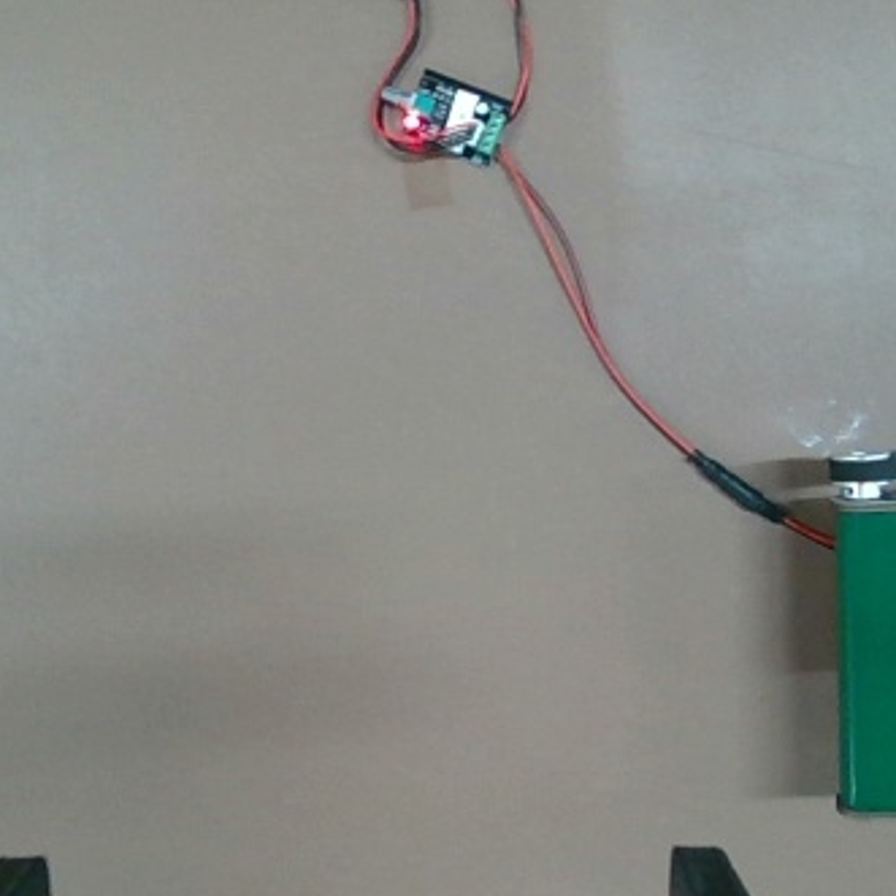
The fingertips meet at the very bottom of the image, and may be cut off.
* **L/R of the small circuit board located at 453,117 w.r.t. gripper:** Right.
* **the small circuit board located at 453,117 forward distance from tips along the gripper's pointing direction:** 38.9cm.
